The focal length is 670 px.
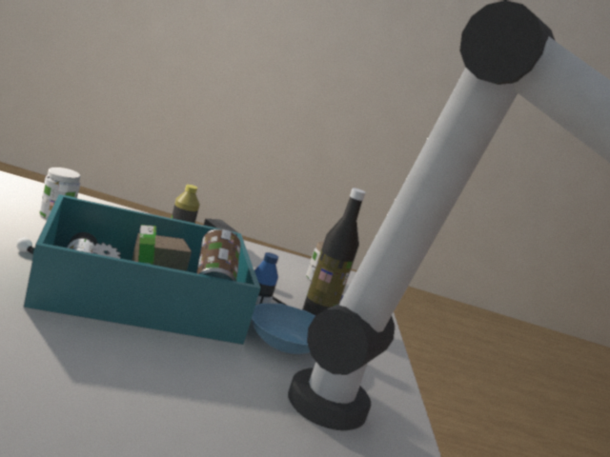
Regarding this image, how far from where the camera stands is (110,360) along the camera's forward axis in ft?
3.519

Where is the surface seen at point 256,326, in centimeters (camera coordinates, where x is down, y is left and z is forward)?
(18.5, 9.1, 126.0)

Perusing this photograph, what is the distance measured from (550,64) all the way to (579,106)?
0.067 m

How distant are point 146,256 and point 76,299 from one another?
14.4 cm

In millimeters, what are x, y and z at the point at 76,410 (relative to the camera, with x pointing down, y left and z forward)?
(256, 320, 925)

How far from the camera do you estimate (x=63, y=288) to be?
3.772ft

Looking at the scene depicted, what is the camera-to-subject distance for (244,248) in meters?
1.417

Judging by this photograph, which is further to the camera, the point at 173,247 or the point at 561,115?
the point at 173,247

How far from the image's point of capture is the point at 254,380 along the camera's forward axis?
1151 millimetres

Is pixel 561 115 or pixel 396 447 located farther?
pixel 396 447

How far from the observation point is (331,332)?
1.056 m

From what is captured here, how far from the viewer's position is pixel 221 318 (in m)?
1.233

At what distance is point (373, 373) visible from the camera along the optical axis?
1.313m

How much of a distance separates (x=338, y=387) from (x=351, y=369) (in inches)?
2.25

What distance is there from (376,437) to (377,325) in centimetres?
19.4

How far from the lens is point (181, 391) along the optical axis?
1049mm

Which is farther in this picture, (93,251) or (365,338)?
(93,251)

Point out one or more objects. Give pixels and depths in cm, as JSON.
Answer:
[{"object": "bottle", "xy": [335, 259], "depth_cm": 143.3}, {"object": "bowl", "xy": [282, 327], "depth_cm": 136.9}, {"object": "box", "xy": [147, 245], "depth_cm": 121.2}, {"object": "can", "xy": [220, 255], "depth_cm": 122.9}]
